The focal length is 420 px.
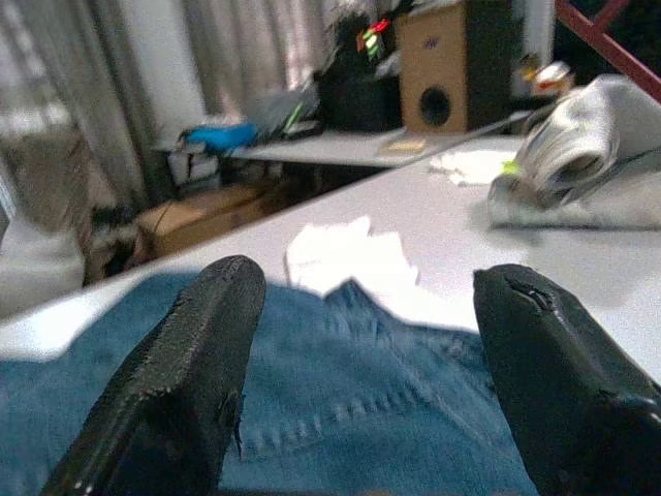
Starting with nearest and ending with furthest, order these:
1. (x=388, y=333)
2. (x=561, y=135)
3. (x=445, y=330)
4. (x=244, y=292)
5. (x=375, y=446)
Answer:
(x=244, y=292)
(x=375, y=446)
(x=388, y=333)
(x=445, y=330)
(x=561, y=135)

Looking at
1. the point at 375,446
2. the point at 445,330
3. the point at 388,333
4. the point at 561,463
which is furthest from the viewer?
the point at 445,330

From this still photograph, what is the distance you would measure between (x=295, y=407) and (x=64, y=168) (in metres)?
1.27

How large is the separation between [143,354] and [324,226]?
0.57m

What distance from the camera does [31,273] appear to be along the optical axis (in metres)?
1.00

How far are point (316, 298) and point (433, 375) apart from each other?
0.357ft

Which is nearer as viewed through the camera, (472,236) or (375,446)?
(375,446)

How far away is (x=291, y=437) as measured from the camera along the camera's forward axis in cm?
15.4

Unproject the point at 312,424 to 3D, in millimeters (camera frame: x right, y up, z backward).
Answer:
(-7, -68, -161)

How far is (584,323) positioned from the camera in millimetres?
69

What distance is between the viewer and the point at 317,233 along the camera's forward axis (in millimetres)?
606

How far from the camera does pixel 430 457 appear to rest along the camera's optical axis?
149 mm

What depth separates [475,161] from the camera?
84.8 centimetres

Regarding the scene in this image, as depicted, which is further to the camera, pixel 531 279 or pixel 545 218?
pixel 545 218

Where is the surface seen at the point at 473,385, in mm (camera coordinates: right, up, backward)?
(68, -65, -196)

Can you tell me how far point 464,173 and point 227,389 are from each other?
0.81 m

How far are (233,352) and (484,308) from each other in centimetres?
5.5

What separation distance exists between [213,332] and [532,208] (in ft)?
1.84

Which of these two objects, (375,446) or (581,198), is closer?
(375,446)

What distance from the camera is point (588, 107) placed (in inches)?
17.83

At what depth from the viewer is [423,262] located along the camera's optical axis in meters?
0.49

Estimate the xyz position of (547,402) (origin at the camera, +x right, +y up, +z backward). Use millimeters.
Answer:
(36, -25, -68)

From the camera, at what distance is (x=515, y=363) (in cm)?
7.8
